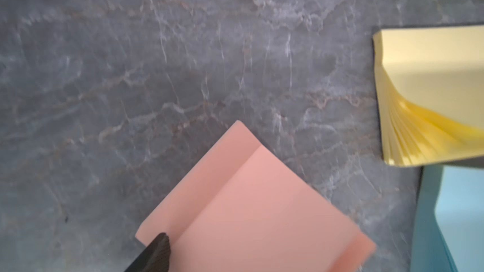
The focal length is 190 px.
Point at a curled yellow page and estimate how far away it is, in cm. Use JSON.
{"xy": [435, 66], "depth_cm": 11.4}
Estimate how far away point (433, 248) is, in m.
0.113
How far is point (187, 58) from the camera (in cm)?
10.5
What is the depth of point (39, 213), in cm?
9.9
